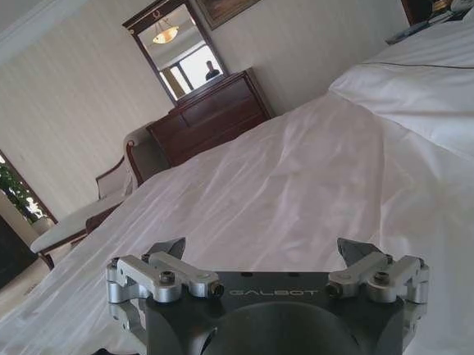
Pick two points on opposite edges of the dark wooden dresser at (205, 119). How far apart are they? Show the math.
Physical size ≈ 116.0 cm
Edges: (158, 142), (262, 92)
Size in the image = √((262 - 158)² + (142 - 92)²) = 115 px
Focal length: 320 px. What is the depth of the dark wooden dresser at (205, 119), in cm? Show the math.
Distance = focal length × physical size / size in the image = 320 × 116.0 / 115 = 322.8 cm
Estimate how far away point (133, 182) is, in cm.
322.7
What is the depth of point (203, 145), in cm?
321.8
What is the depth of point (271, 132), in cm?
131.5
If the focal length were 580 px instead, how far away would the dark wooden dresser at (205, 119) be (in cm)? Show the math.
Distance = focal length × physical size / size in the image = 580 × 116.0 / 115 = 585.0 cm
